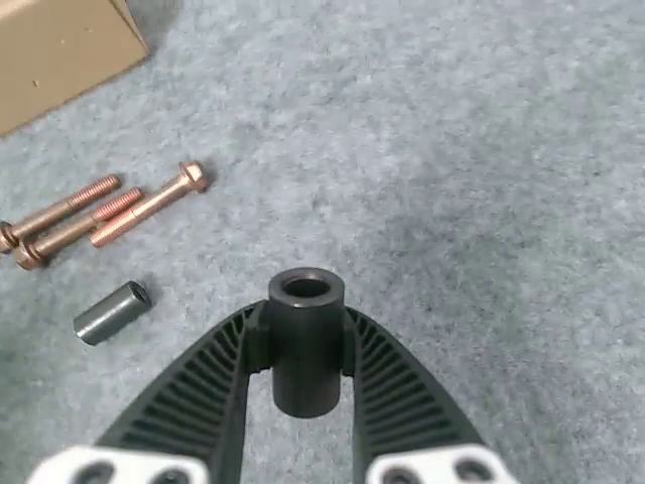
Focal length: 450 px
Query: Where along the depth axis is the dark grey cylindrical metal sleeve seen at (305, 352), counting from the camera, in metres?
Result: 0.115
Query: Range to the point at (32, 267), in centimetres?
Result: 25.0
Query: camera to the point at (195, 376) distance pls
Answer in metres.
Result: 0.097
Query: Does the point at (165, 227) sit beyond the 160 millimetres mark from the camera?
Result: Yes.
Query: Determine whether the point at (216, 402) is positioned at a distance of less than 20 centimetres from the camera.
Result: Yes.
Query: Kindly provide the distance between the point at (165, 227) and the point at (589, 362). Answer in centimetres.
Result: 22.7
